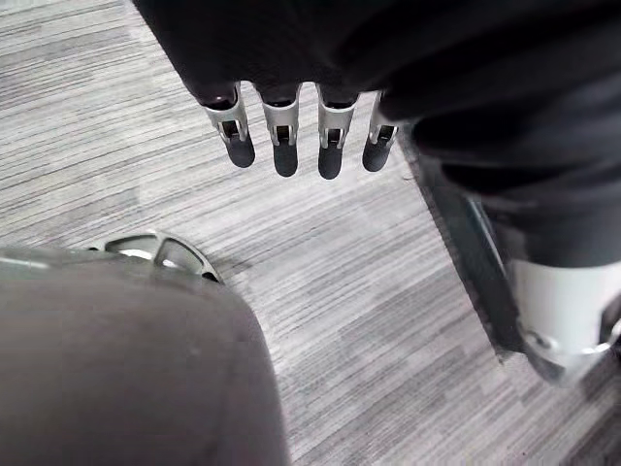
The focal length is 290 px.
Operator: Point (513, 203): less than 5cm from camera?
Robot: no
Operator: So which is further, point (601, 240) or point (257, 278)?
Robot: point (257, 278)
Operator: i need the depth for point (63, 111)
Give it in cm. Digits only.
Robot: 55
